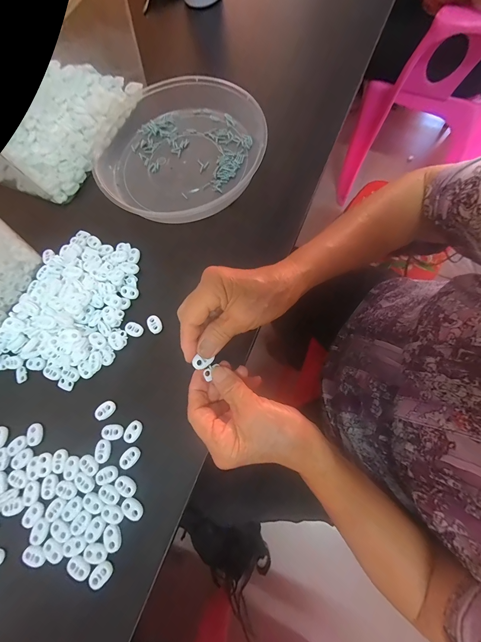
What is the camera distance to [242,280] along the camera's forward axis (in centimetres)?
22.2

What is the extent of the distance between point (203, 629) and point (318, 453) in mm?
964

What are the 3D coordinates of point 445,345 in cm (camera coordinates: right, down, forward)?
(17.6, 2.1, 23.2)

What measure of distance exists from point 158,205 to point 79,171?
0.13 m

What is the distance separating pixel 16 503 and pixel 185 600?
0.83 metres

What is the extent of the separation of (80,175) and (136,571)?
0.79m

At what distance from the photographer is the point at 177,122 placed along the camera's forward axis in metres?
0.42

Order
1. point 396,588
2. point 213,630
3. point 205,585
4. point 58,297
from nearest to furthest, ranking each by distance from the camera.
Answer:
point 396,588, point 58,297, point 213,630, point 205,585

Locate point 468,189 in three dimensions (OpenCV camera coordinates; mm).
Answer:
(193, -111, 228)

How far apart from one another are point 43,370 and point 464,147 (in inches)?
57.90

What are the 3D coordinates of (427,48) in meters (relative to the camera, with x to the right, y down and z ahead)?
(0.479, -0.695, 0.690)

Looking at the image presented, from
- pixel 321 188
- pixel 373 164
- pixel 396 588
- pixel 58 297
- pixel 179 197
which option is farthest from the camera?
pixel 373 164

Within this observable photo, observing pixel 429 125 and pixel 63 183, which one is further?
pixel 429 125

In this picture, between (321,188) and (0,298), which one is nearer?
(0,298)

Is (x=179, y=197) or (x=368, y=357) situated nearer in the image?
(x=368, y=357)

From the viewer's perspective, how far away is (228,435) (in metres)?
0.21

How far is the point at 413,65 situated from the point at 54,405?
1.14 meters

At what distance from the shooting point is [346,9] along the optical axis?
54.2 centimetres

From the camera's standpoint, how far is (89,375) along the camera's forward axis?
0.31 metres

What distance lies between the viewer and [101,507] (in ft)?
0.86

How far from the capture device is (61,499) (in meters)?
0.27

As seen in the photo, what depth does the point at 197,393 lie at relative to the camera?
0.796 ft

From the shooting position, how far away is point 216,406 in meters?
0.26
